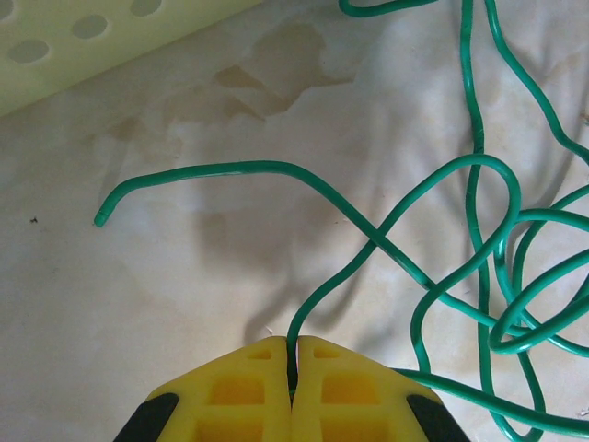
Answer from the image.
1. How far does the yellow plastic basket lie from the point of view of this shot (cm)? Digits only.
8.4
